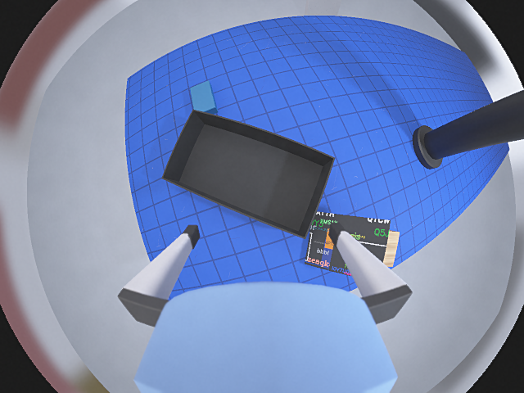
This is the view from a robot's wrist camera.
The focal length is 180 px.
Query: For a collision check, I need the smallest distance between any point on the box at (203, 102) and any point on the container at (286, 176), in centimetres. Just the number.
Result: 1
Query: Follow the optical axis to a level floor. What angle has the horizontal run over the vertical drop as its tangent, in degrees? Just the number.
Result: 4
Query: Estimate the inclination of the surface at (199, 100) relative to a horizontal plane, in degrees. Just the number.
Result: 0
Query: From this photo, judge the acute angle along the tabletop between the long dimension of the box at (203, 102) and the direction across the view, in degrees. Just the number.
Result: 73
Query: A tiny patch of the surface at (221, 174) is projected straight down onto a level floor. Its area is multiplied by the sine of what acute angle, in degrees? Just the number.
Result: 90
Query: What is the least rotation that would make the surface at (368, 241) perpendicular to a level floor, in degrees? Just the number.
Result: 53
